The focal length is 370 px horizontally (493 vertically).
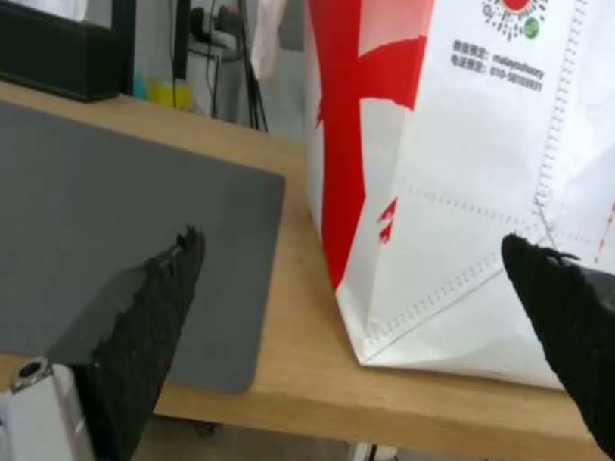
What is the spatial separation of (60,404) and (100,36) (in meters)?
0.745

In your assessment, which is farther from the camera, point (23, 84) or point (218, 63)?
point (218, 63)

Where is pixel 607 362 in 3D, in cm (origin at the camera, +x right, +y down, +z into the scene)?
(7.1, 2.4, 8.2)

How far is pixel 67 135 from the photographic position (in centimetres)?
46.6

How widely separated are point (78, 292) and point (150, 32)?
3.324 feet

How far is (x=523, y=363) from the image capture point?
0.247m

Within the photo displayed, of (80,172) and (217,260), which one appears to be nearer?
(217,260)

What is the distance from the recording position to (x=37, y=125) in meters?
0.463

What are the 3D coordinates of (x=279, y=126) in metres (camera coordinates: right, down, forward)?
(-0.208, -0.583, 2.802)

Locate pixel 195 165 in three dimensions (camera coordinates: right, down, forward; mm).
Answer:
(-152, -66, 511)

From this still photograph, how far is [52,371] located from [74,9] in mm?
759

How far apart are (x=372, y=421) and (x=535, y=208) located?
143mm

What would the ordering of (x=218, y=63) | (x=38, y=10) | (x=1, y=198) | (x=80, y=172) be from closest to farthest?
(x=1, y=198)
(x=80, y=172)
(x=38, y=10)
(x=218, y=63)

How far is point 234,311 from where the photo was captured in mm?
274

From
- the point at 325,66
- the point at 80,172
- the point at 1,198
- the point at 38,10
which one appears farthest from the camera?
the point at 38,10

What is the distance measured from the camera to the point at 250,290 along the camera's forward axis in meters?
0.300

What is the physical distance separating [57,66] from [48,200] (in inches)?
15.58

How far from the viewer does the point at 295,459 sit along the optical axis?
120.2cm

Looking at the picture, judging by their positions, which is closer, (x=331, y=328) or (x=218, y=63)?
(x=331, y=328)

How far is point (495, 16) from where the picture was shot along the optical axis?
20.8cm

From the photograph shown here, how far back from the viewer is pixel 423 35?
21.1 centimetres

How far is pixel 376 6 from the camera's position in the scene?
0.749 ft

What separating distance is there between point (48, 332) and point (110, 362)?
185mm
